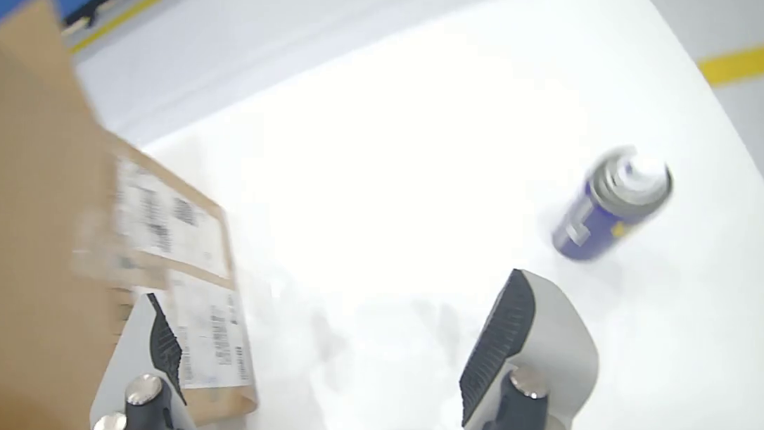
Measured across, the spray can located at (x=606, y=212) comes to 0.04 metres.
